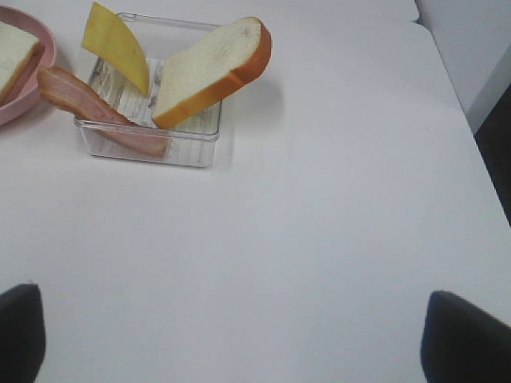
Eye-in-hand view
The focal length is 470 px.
Would a block dropped immediately to the image-right of the crust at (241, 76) crowd the space between the crust and the yellow cheese slice at (109, 38)?
Answer:
no
If the yellow cheese slice at (109, 38) slid sideways at a constant speed, which way, left or right, would get it out of the photo sooner?
Answer:
left
